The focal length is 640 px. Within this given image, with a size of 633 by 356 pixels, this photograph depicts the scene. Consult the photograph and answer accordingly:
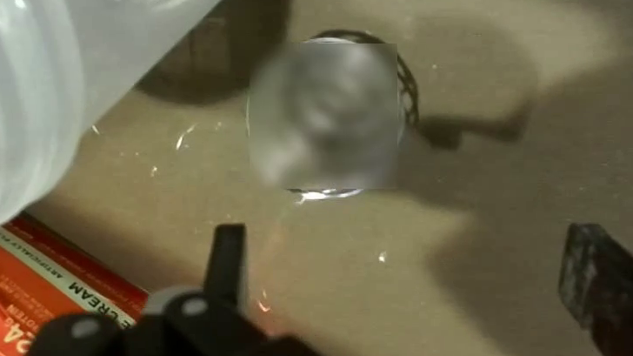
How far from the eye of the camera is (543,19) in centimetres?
19.9

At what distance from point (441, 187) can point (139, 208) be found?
5.78 inches

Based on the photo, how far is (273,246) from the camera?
0.951 feet

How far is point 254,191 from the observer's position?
0.275 meters

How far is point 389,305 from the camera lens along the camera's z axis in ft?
0.939

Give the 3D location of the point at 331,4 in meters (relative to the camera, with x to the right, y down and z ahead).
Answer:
(0.005, -0.059, 0.218)

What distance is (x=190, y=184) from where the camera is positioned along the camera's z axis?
28.6 cm

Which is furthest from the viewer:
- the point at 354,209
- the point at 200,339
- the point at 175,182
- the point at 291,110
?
the point at 175,182

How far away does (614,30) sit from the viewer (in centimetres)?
19.5

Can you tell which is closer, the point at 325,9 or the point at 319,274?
the point at 325,9

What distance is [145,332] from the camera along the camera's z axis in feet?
0.371

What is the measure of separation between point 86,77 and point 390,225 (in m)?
0.161

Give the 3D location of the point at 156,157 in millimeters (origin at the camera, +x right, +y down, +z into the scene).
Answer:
(-72, -9, 283)

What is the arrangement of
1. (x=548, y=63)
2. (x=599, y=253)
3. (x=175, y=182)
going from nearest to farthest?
(x=599, y=253)
(x=548, y=63)
(x=175, y=182)

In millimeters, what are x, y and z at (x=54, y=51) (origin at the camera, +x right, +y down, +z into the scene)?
(-47, -22, 112)

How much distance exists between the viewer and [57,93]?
4.52 inches

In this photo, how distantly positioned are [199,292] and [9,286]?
0.199m

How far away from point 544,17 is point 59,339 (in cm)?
16.5

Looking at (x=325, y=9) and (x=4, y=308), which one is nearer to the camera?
(x=325, y=9)

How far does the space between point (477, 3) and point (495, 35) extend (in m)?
0.012

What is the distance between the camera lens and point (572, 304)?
165 mm

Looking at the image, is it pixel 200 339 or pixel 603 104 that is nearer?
pixel 200 339

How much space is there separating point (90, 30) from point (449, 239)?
0.562 ft
